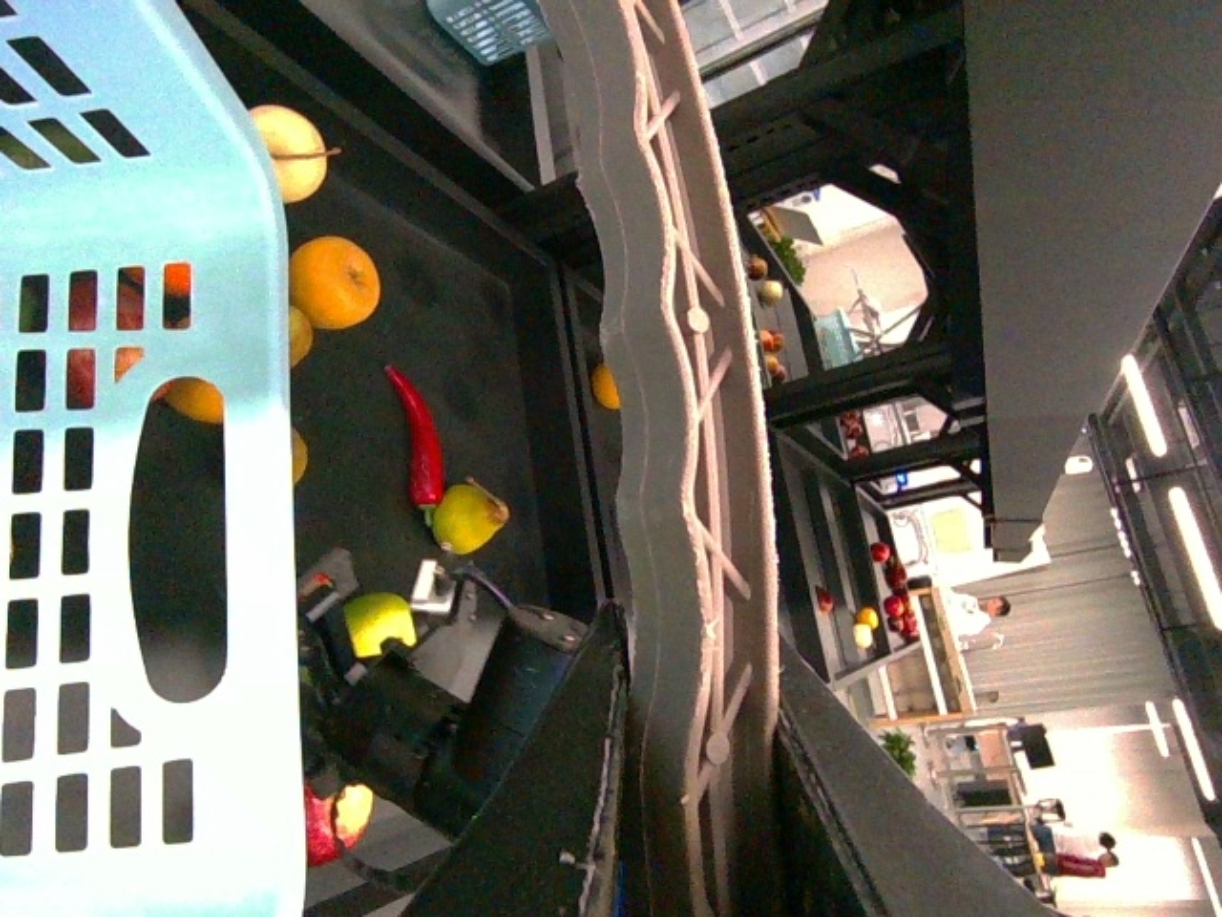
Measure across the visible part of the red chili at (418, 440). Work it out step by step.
Real size: about 13.4 cm
Edges: (407, 379), (432, 508)
Apparent size = sqrt((432 - 407)^2 + (508 - 379)^2) = 131 px
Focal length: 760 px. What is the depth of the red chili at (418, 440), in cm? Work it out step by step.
Depth = focal length * real size / apparent size = 760 * 13.4 / 131 = 77.7 cm
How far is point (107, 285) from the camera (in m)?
0.264
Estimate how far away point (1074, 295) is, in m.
0.451
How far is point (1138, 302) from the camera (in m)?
0.454
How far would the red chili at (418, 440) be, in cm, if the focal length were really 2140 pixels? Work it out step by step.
Depth = focal length * real size / apparent size = 2140 * 13.4 / 131 = 218.9 cm
